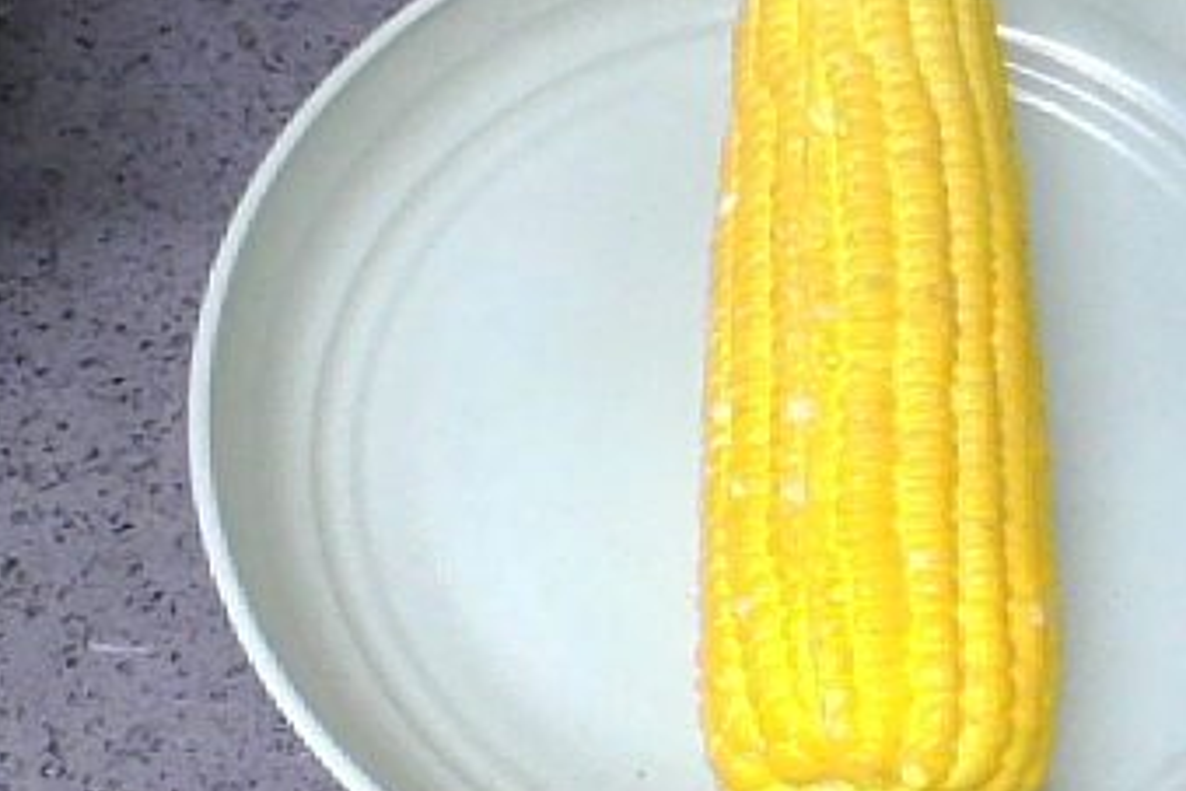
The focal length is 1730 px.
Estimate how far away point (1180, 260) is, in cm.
29.5
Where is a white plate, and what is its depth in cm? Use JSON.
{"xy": [449, 337], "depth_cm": 28.7}
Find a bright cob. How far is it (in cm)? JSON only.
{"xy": [876, 477], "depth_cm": 23.0}
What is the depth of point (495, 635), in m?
0.266
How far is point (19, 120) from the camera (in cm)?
31.4
